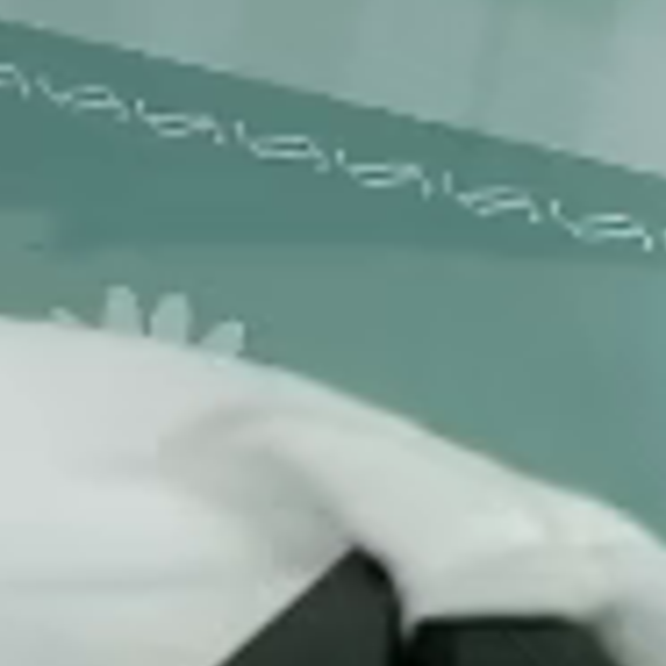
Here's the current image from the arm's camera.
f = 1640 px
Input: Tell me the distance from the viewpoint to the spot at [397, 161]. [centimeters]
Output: It's 52.0 centimeters away.
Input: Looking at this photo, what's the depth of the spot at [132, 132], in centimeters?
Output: Around 54.5 centimeters.
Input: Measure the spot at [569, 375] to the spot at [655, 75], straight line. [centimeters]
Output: approx 9.6 centimeters
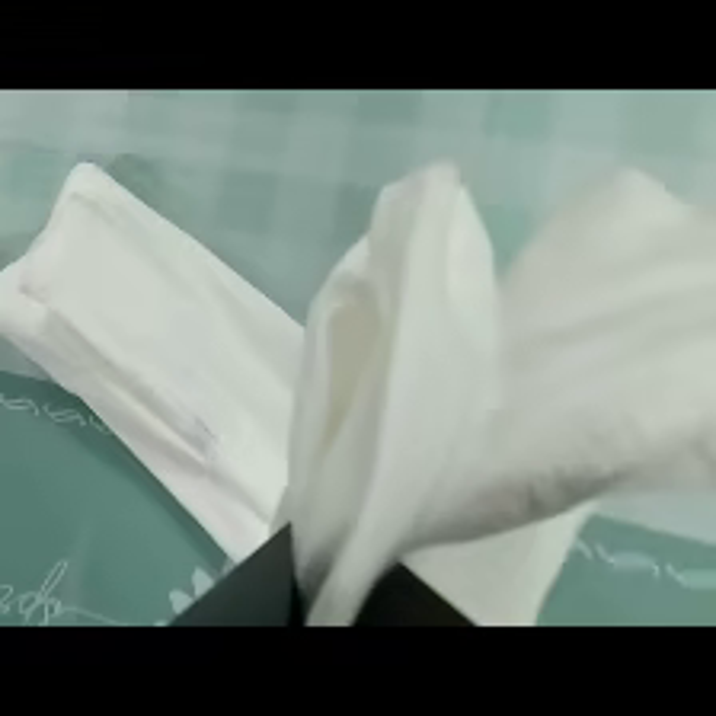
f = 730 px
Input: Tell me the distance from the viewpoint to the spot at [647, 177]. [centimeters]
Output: It's 41.4 centimeters away.
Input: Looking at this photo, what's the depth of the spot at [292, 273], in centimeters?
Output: Around 46.1 centimeters.
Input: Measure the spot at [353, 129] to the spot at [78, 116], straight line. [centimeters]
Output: approx 19.6 centimeters
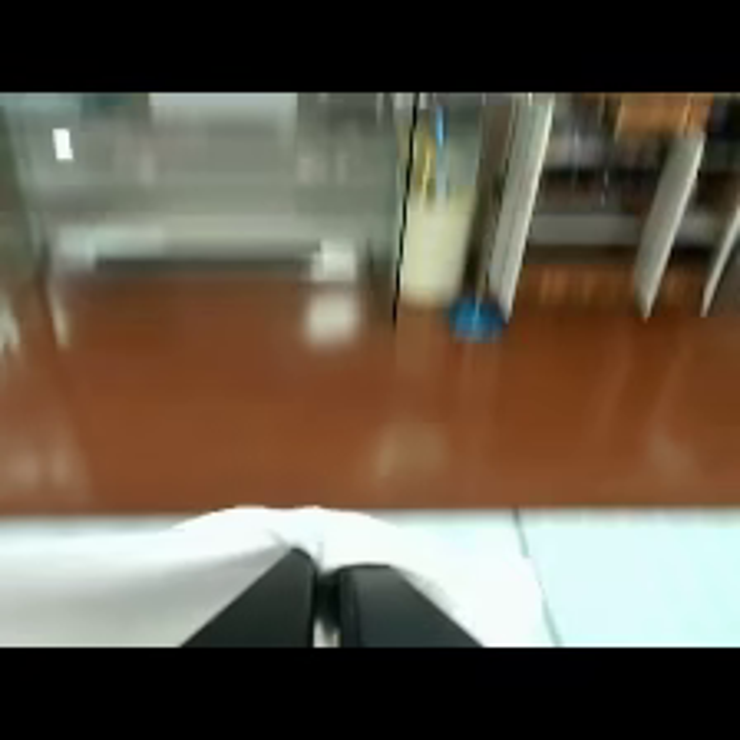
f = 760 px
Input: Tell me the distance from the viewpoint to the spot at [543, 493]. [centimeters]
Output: It's 104.1 centimeters away.
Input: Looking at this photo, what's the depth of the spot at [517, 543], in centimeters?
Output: Around 95.8 centimeters.
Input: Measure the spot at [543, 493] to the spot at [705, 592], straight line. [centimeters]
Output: approx 22.9 centimeters
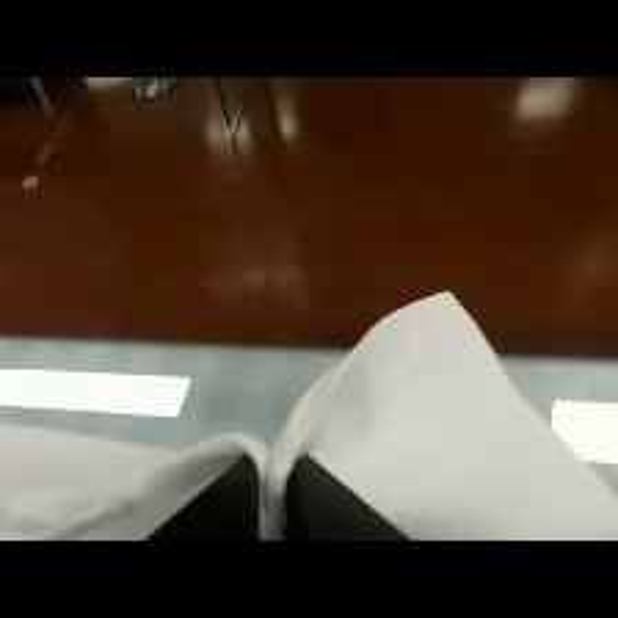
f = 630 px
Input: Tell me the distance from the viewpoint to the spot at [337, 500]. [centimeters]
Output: It's 15.8 centimeters away.
